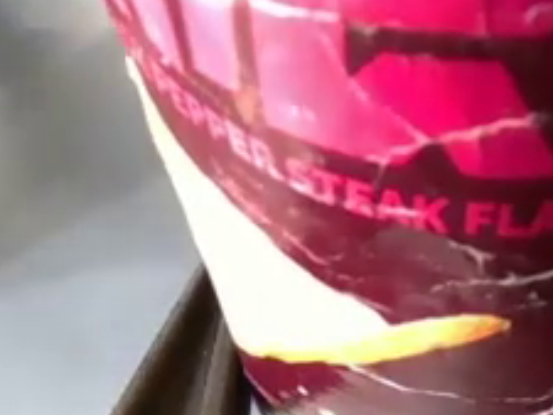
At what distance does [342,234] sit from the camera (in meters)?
0.06

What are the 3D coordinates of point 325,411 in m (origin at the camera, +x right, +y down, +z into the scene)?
(0.005, 0.023, 0.086)

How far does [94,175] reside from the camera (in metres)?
0.29

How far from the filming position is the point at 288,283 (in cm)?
7.0

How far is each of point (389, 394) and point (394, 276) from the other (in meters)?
0.02

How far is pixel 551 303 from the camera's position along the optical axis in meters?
0.06

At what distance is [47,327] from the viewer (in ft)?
0.83

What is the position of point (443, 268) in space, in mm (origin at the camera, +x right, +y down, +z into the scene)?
(13, 5, 61)

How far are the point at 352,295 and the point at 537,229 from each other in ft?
0.06

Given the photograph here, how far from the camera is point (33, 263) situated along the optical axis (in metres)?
0.27

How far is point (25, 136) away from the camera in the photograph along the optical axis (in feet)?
1.03

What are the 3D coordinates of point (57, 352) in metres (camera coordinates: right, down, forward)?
(-0.064, 0.044, 0.244)

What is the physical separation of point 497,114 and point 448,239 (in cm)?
1.2

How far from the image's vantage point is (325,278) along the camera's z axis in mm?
66

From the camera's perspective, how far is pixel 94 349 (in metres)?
0.24
